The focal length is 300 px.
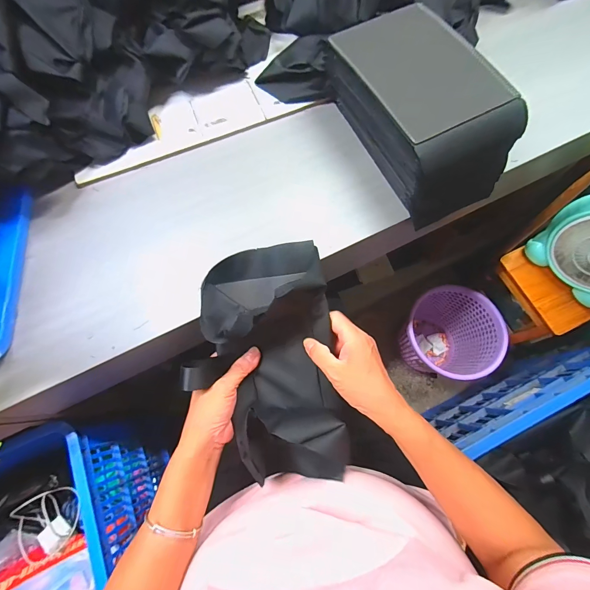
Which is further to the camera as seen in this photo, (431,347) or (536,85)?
(431,347)

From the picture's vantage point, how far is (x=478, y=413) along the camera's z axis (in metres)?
0.783

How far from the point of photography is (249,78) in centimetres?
55.7

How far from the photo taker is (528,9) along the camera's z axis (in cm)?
59.5

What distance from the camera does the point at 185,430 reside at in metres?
0.347

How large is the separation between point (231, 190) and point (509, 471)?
0.733 m

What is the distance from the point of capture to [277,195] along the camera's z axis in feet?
1.606

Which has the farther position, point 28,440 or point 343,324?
point 28,440

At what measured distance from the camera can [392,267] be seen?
0.990 m

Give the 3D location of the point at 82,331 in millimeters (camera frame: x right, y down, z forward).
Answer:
(-298, 50, 423)

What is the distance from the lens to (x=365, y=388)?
1.056ft

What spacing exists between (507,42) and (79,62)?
0.770 meters

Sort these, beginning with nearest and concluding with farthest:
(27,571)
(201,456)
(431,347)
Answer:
(201,456) < (27,571) < (431,347)

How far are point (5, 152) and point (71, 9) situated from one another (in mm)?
238

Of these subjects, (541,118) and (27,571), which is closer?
(541,118)

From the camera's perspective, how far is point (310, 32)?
54.3cm

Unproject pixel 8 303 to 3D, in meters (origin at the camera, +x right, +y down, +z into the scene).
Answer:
(-0.403, 0.011, 0.425)

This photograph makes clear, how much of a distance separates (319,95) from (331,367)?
485 mm

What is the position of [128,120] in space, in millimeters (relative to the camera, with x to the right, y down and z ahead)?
(-263, -276, 472)

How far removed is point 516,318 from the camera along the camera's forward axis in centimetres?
111.4

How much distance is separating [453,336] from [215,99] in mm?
997

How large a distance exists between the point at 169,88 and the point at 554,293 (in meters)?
0.959

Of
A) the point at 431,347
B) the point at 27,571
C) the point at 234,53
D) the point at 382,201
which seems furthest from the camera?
the point at 431,347
